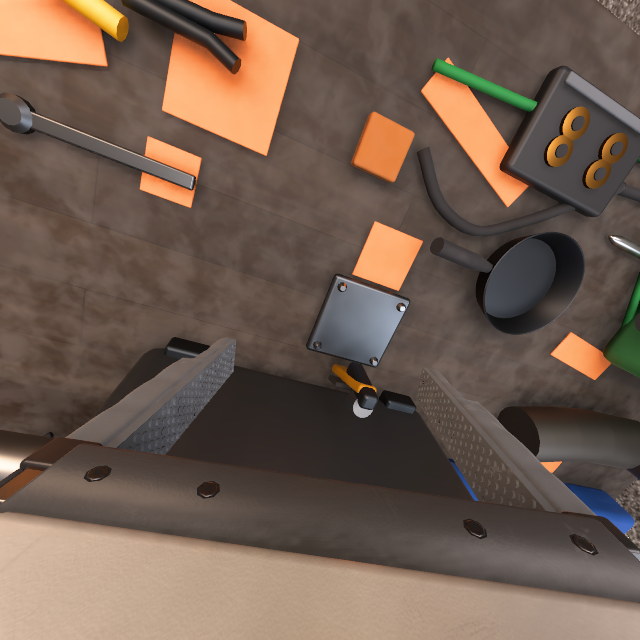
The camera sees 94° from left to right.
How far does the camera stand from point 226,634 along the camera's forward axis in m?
0.040

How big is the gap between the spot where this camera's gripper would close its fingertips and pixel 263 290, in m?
0.254

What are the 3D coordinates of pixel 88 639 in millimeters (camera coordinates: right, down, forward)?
(-30, 41, 38)

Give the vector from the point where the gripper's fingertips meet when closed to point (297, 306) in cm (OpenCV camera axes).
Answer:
(-3.9, -5.5, 24.3)

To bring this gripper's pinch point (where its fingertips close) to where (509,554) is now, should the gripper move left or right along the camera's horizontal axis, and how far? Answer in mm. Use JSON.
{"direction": "right", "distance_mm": 33}

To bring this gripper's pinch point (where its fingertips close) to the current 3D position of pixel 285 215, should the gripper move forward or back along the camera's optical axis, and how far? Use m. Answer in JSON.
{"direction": "forward", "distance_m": 0.189}

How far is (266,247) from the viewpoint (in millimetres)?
407

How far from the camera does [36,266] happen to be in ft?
1.245

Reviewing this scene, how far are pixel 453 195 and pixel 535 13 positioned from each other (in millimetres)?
204

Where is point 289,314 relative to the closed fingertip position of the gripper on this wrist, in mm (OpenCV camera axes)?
(-52, -43, 247)

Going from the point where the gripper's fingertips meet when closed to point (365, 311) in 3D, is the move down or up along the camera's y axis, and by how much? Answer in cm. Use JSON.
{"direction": "up", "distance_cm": 4.7}

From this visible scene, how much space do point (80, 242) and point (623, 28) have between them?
0.720 metres

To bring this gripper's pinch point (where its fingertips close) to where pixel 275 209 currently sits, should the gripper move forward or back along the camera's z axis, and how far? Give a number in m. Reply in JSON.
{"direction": "forward", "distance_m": 0.184}

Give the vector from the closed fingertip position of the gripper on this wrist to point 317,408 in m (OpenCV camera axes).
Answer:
(-0.009, 0.096, 0.229)

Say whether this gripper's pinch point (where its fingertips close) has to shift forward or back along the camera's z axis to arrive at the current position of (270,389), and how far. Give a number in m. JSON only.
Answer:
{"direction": "forward", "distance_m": 0.228}

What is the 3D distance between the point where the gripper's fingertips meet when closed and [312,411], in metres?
0.240

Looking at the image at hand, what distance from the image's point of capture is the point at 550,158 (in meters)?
0.380

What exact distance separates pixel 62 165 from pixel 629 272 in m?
0.845

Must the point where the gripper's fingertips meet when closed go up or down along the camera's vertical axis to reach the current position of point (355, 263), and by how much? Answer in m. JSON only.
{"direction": "up", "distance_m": 0.117}

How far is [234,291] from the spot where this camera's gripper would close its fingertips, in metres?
0.266
